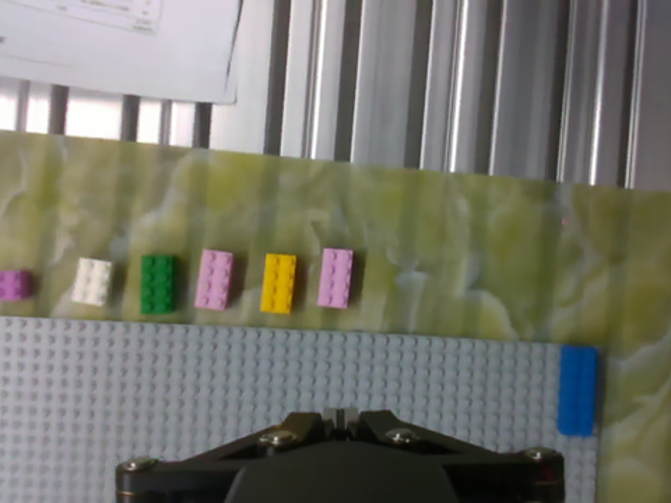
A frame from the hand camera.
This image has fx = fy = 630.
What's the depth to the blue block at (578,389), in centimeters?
Approximately 34.1 cm.
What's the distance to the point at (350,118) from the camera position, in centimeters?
That's 35.7 cm.
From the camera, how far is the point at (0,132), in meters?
Somewhere near 0.357 m.
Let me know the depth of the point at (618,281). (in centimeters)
35.4 cm.
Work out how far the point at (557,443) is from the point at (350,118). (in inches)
roughly 8.5 in
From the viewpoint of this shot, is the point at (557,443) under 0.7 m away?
yes
